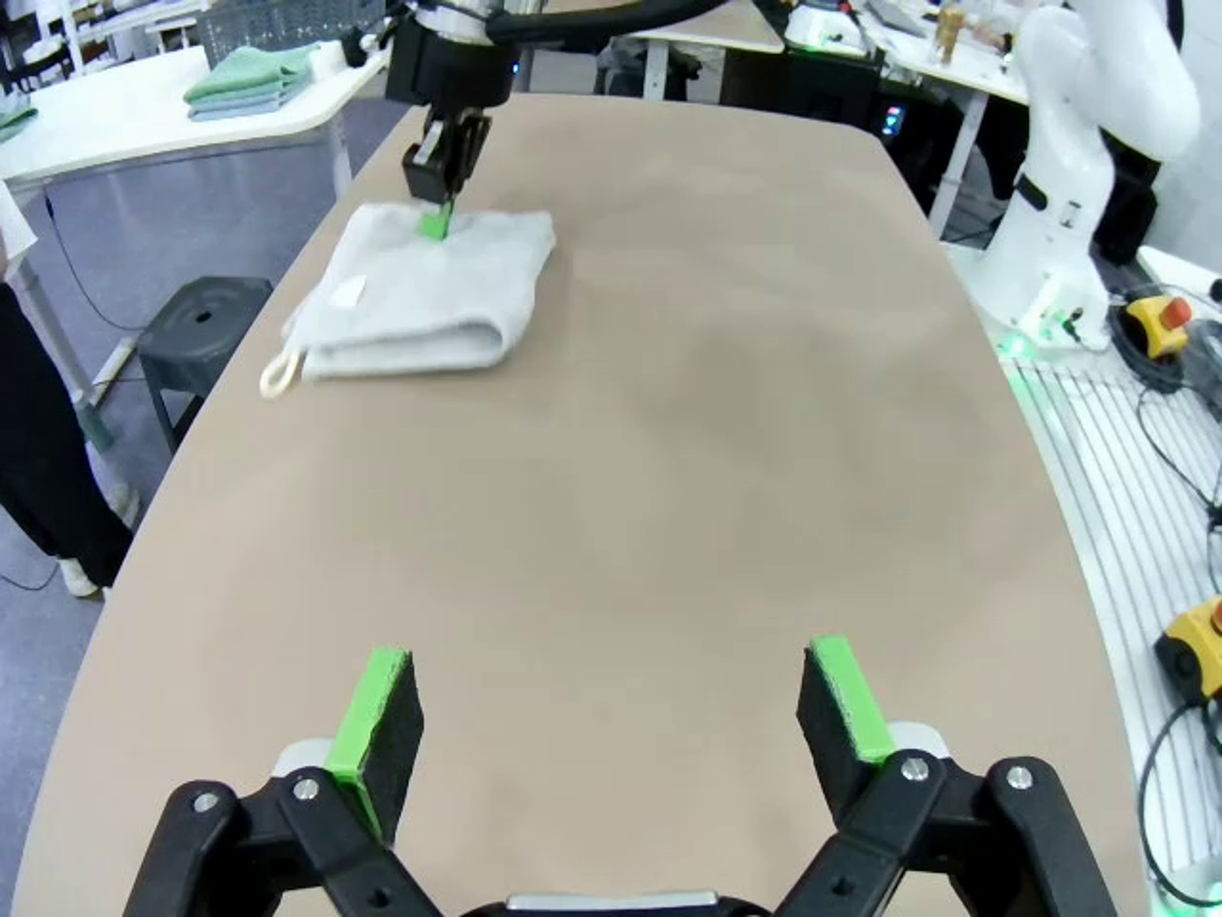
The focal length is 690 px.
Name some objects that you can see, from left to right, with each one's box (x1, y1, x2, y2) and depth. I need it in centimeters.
1. dark gray stool: [136, 277, 273, 451], 118.1 cm
2. green folded cloth: [183, 42, 317, 103], 80.2 cm
3. green folded cloth: [187, 69, 311, 107], 78.4 cm
4. blue-gray folded cloth: [189, 80, 309, 122], 79.3 cm
5. white folded towel: [260, 204, 556, 397], 46.6 cm

